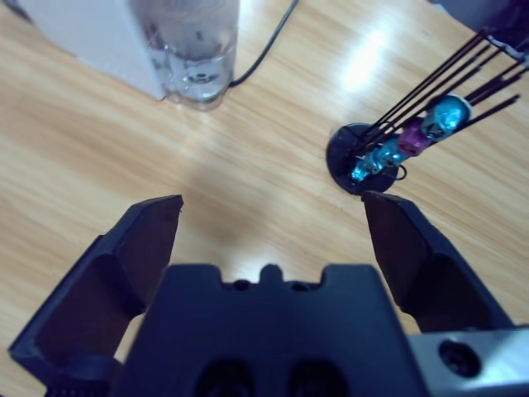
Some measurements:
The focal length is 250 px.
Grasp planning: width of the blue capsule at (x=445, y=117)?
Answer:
About 2.5 centimeters.
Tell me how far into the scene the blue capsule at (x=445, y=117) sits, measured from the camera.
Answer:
It's roughly 19.5 centimeters from the lens.
